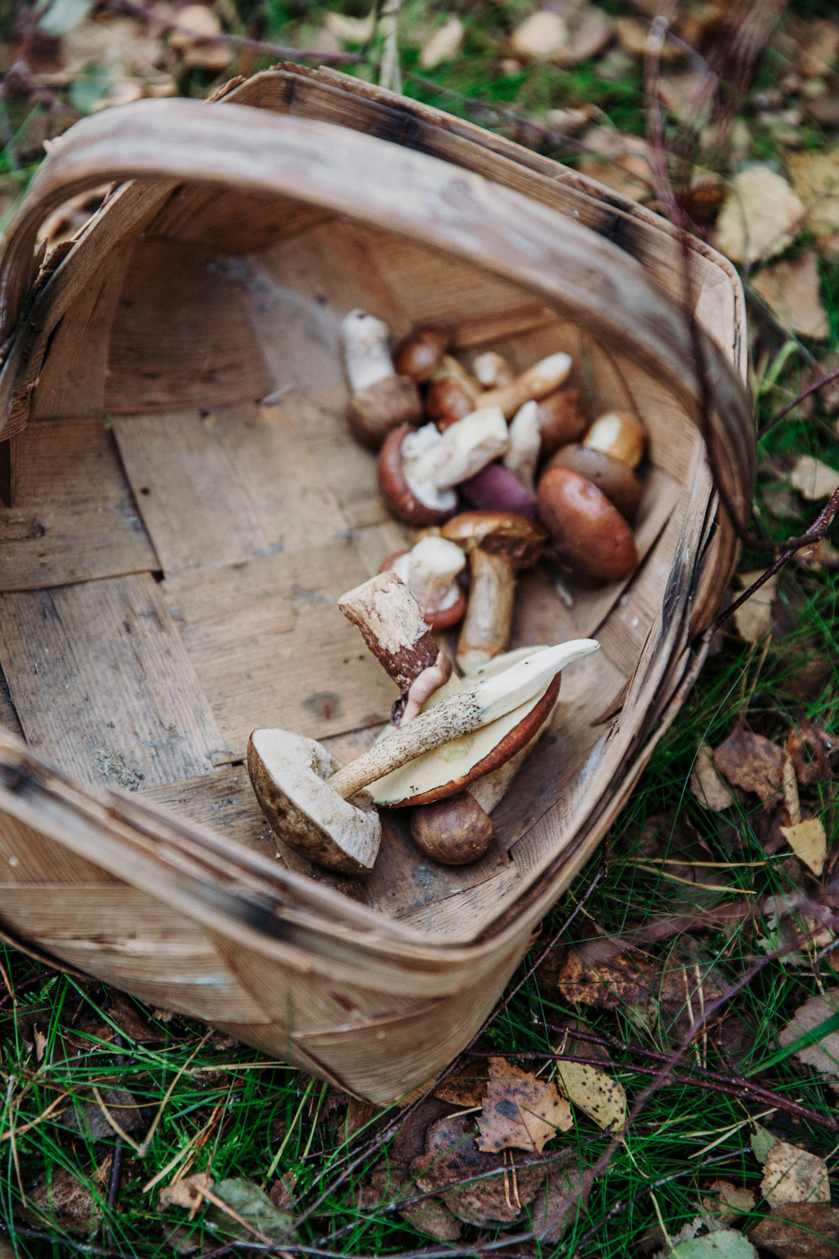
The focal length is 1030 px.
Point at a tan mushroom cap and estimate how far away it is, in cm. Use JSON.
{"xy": [468, 748], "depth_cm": 39.4}
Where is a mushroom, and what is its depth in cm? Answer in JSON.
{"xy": [492, 577], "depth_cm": 44.8}
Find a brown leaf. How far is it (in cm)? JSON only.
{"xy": [468, 1164], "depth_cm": 36.9}
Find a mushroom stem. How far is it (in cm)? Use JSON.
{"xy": [459, 714], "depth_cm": 38.5}
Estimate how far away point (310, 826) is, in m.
0.36
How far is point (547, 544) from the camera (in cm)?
45.8
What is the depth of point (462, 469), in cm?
45.7
